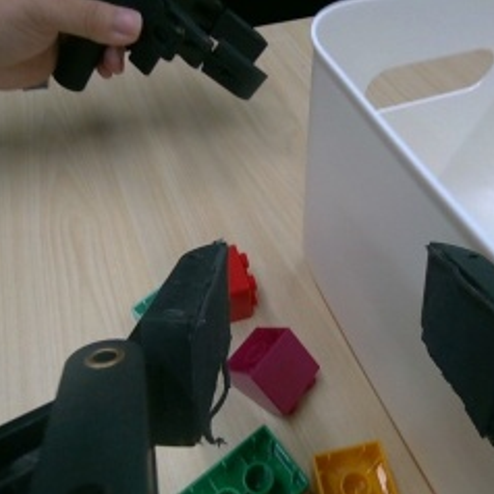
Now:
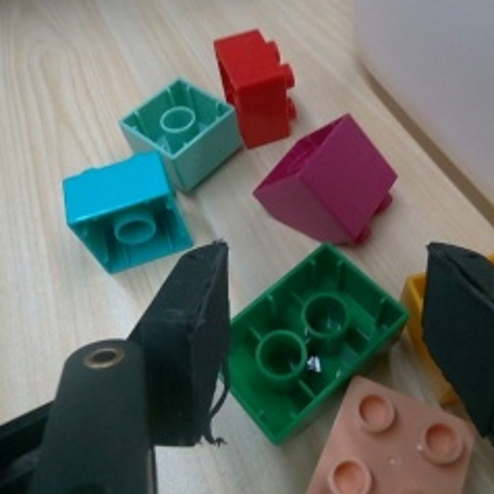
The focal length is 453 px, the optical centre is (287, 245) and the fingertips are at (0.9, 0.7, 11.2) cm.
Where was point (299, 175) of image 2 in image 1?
[252, 375]
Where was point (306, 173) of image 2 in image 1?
[259, 369]
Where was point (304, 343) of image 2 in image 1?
out of view
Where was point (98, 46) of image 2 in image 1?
[115, 217]
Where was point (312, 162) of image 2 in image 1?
[264, 361]
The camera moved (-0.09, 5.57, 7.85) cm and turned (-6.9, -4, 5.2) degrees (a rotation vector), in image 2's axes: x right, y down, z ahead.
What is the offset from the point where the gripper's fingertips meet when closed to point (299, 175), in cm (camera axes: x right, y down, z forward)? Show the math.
Match in image 1: (252, 375)
Lens distortion: small
With the camera's turn undone = (252, 375) rotated by (6.9, 4, -5.2) degrees = (293, 319)
Shift in y = 319 − 175 = 144 px
Pixels from centre = 319 − 245 = 74 px
Depth = (focal length × move down − pixels from centre × move ahead) / shift = (453 × 5.57 − 74 × 7.85) / 144 = (2523.21 − 580.9) / 144 = 1942.31 / 144 = 13.5 cm
Right of the camera = (x − centre x) × depth / focal length = (299 − 287) × 13.5 / 453 = 0.4 cm
Down from the camera = (y − centre y) × depth / focal length = (175 − 245) × 13.5 / 453 = -2.1 cm
From the fingertips = (right, down, depth) − fingertips = (0.4, -2.1, 13.5) − (0.9, 0.7, 11.2) = (-0.5, -2.8, 2.3) cm
Between the fingers? no
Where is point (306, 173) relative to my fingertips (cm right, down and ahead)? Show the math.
Match in image 1: (259, 369)
Lens distortion: small
With the camera's turn undone = (259, 369) rotated by (6.9, 4, -5.2) degrees = (300, 312)
Shift in y = 312 − 173 = 139 px
Pixels from centre = 312 − 245 = 67 px
Depth = (focal length × move down − pixels from centre × move ahead) / shift = (453 × 5.57 − 67 × 7.85) / 139 = (2523.21 − 525.95) / 139 = 1997.26 / 139 = 14.4 cm
Right of the camera = (x − centre x) × depth / focal length = (306 − 287) × 14.4 / 453 = 0.6 cm
Down from the camera = (y − centre y) × depth / focal length = (173 − 245) × 14.4 / 453 = -2.3 cm
From the fingertips = (right, down, depth) − fingertips = (0.6, -2.3, 14.4) − (0.9, 0.7, 11.2) = (-0.3, -3.0, 3.2) cm
Between the fingers? no
